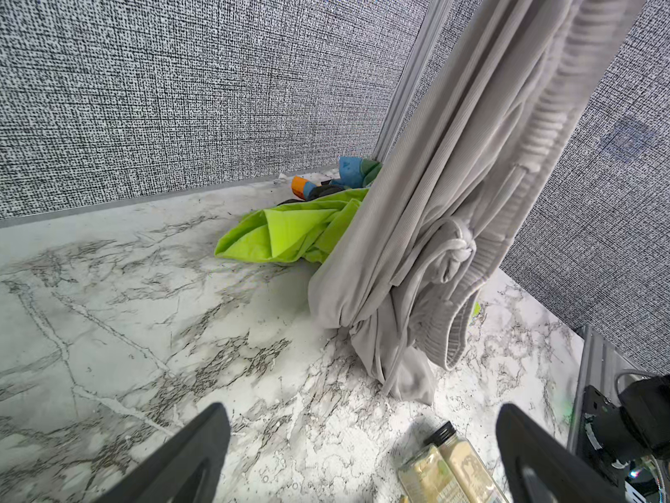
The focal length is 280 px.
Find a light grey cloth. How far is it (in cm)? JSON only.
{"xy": [418, 252], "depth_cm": 24.2}
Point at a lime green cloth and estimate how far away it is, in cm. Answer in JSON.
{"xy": [284, 233], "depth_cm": 31.7}
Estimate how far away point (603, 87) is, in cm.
56.4
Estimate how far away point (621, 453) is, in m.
0.427
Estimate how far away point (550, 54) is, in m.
0.158
